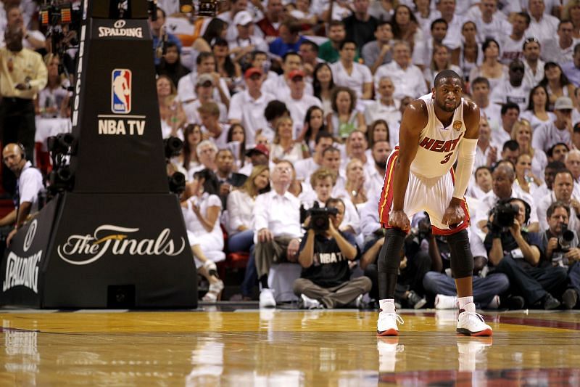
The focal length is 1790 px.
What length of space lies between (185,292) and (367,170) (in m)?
6.66

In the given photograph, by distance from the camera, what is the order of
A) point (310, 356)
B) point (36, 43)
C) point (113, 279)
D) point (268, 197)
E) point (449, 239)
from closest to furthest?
point (310, 356) → point (449, 239) → point (113, 279) → point (268, 197) → point (36, 43)

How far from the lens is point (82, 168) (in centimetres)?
1566

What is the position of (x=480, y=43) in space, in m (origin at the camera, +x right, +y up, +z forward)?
(3.09, 2.42, 29.05)

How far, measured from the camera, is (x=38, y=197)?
61.2 feet

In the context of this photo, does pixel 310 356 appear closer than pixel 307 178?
Yes

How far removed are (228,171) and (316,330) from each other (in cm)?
990

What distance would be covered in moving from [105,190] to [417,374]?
30.3 feet

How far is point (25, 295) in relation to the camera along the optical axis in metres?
16.1

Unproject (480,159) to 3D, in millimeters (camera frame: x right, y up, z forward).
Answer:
(2550, 457, 23984)

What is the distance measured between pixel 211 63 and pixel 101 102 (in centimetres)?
865

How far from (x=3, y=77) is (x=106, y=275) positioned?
270 inches

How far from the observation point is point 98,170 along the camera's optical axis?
51.5 ft

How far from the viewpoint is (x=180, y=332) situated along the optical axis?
10867 mm

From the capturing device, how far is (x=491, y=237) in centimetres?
1847

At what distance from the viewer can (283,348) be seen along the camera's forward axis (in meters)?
8.71

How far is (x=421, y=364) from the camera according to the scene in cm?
743

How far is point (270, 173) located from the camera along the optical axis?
2116cm

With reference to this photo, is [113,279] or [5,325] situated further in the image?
[113,279]

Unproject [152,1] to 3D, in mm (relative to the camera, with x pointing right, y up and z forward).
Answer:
(-1281, 1785, 16687)

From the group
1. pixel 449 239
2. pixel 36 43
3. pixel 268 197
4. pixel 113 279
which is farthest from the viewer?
pixel 36 43

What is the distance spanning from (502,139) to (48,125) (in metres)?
6.64
